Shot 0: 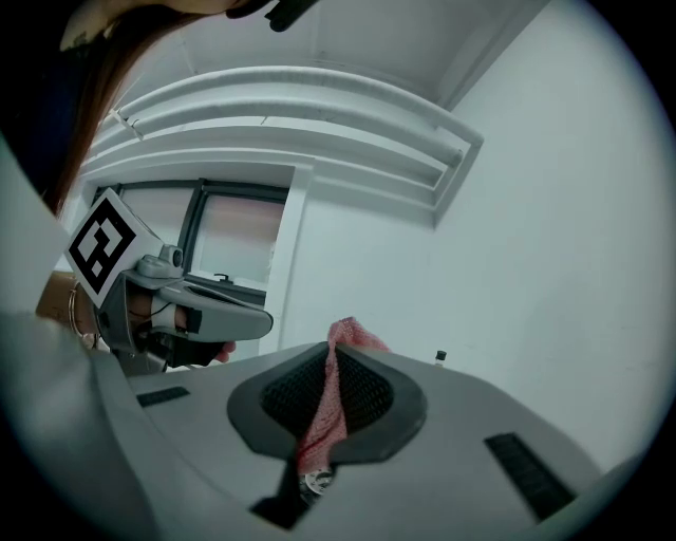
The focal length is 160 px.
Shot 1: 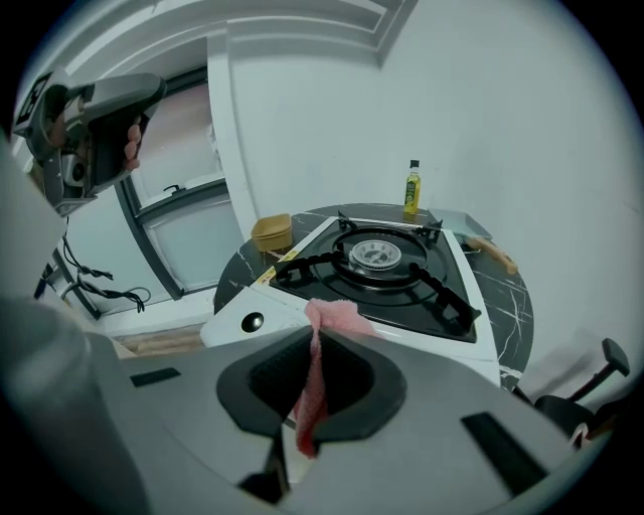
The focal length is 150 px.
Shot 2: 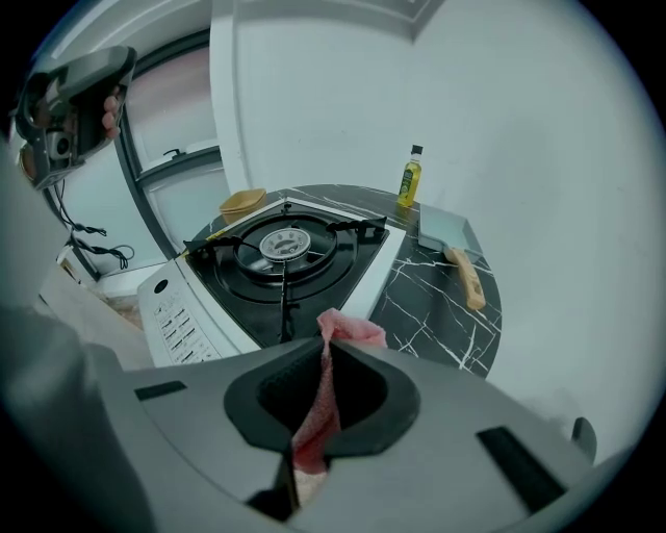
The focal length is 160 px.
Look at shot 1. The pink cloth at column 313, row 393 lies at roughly 9.0 centimetres from the camera.
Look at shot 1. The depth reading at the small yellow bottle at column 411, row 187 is 51.8 centimetres.
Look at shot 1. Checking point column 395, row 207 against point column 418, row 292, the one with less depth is point column 418, row 292.
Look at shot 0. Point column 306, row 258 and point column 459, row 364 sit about 104.8 centimetres from each other.
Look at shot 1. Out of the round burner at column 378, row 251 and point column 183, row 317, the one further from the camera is point column 183, row 317.
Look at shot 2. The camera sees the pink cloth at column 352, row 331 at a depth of 11.1 centimetres.
